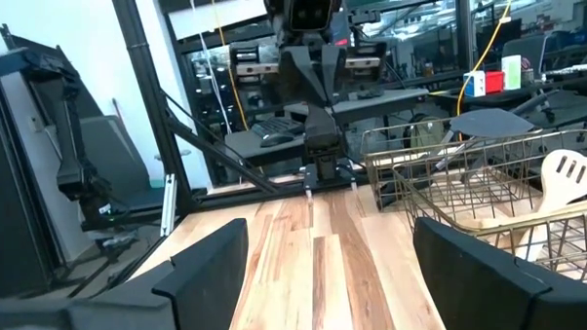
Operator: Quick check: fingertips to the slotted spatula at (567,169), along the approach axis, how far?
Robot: 11.5 inches
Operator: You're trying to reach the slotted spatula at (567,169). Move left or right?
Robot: right
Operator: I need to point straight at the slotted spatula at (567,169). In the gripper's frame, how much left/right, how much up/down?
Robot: right: 13.0 inches / down: 3.2 inches
